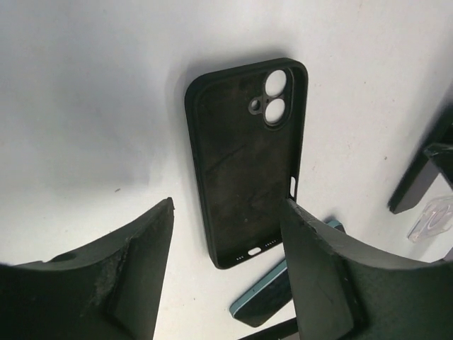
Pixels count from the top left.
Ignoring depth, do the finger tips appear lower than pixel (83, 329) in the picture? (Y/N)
N
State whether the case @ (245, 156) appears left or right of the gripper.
right
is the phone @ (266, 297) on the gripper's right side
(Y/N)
Y
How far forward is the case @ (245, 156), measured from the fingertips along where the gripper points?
approx. 4.1 centimetres
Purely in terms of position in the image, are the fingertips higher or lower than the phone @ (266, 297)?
higher
